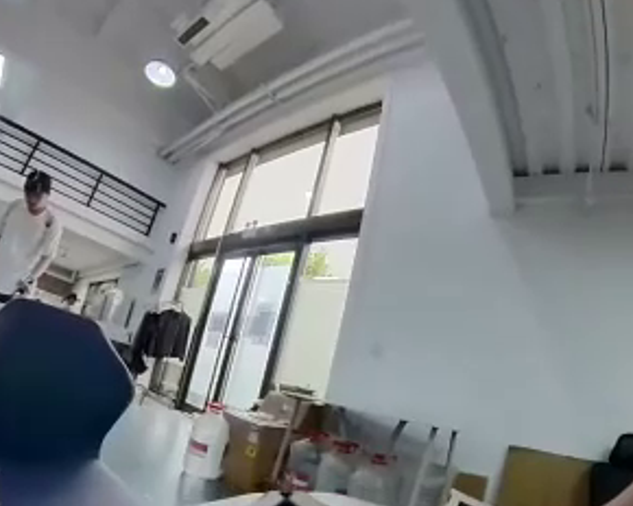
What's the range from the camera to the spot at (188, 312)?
Around 15ft.
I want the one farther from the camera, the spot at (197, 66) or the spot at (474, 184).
The spot at (197, 66).
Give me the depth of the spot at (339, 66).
Around 13ft.
